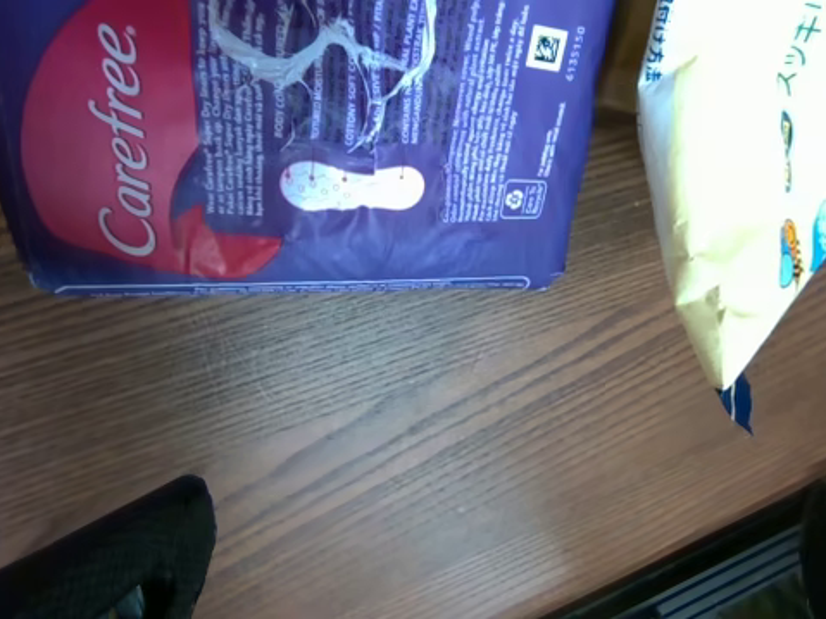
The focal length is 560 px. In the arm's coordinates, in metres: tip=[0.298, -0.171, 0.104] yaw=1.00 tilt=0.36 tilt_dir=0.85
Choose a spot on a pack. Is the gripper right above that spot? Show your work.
Pack: pixel (244, 145)
Where the gripper would land: (374, 252)
Error right in the picture ≈ -0.030 m
Error up in the picture ≈ 0.051 m
Picture right, in the arm's axes = (cos(yaw), sin(yaw)) = (cos(1.00), sin(1.00)) = (0.540, 0.841)
Picture up, in the arm's axes = (-sin(yaw), cos(yaw)) = (-0.841, 0.540)
Move = error right · picture right + error up · picture up = -0.030 · (0.540, 0.841) + 0.051 · (-0.841, 0.540) = (-0.059, 0.002) m
Target = tip + move = (0.298, -0.171) + (-0.059, 0.002) = (0.239, -0.169) m
Length of the move = √((-0.059)² + 0.002²) = 0.059 m
Lined up (within 0.02 m)? 0.059 ≥ 0.02, so no
